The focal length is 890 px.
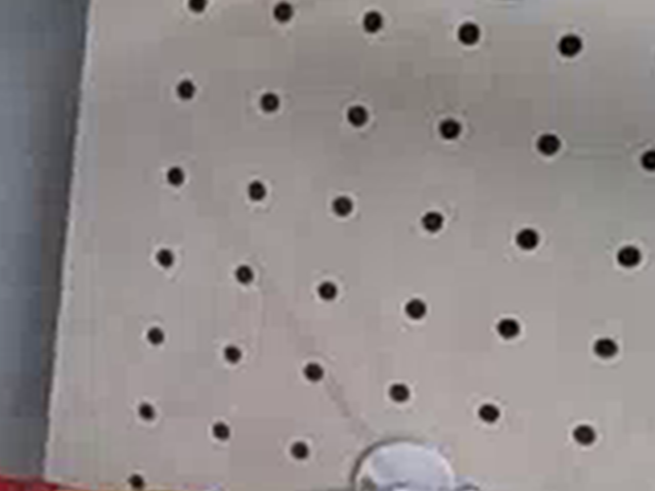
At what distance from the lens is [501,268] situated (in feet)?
0.948

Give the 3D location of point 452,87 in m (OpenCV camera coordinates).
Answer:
(0.037, -0.048, 0.282)

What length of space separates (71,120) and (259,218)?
0.094m

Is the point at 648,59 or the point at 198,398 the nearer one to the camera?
the point at 648,59

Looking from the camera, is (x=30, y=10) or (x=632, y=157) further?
(x=30, y=10)

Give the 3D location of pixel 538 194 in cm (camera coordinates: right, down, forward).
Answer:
(6.2, -1.5, 28.3)

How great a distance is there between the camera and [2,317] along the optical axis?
356mm

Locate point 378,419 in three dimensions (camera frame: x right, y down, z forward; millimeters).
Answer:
(16, 59, 304)

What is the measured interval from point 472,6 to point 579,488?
0.155m

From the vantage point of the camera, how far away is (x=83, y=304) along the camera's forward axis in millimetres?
316

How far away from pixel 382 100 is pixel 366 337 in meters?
0.078

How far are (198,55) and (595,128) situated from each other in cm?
12.5

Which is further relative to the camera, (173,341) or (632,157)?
(173,341)

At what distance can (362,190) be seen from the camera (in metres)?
0.292

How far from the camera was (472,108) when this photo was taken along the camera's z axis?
282 millimetres

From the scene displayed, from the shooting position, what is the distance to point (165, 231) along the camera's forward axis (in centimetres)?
30.6

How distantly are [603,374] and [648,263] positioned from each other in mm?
37

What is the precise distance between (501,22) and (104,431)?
19.7cm

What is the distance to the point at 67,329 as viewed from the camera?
319 millimetres

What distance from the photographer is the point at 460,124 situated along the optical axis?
0.933 ft

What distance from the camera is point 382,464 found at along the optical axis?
1.000 ft
